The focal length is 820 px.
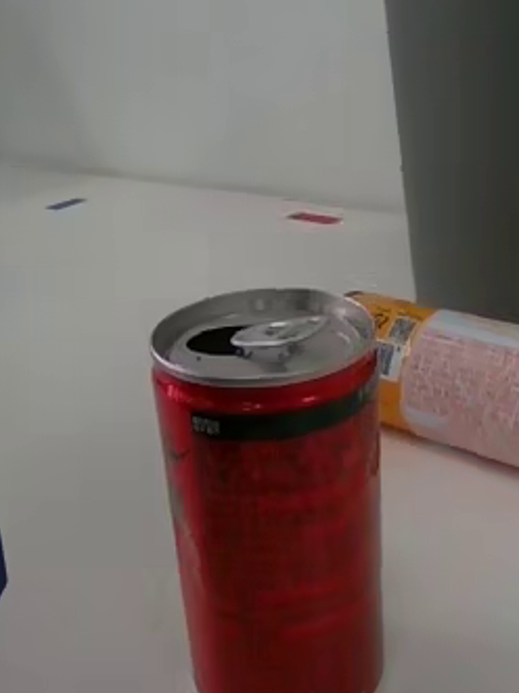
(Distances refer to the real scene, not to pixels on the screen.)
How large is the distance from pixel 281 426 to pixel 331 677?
0.07m

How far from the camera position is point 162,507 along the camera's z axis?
0.31m

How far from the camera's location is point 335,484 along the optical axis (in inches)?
7.10

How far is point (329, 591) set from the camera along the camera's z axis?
192 millimetres

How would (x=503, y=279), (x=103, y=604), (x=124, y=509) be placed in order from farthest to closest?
1. (x=503, y=279)
2. (x=124, y=509)
3. (x=103, y=604)

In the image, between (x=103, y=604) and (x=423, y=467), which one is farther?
(x=423, y=467)

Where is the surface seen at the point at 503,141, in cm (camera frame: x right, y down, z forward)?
(11.0, -9.3, 36.1)

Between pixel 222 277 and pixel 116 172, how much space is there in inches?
14.01

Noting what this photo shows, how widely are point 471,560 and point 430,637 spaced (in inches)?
1.48

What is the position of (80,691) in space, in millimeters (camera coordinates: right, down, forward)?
(-49, 96, 236)

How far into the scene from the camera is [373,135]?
2.134 feet

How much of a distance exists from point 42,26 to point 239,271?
0.44m

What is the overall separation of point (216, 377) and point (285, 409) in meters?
0.01

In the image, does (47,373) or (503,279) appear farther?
(47,373)

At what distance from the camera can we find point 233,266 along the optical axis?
56.4 centimetres

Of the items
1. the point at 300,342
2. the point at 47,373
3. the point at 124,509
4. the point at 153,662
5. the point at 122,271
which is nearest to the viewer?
the point at 300,342

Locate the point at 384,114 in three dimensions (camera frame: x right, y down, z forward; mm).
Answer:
(99, -184, 637)

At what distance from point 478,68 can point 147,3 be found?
47.4 centimetres

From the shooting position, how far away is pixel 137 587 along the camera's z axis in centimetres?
27.3

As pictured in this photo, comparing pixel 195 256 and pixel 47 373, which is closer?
pixel 47 373

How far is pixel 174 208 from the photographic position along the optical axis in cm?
72.2

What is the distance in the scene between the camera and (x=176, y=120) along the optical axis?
0.77 m

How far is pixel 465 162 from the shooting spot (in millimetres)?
380
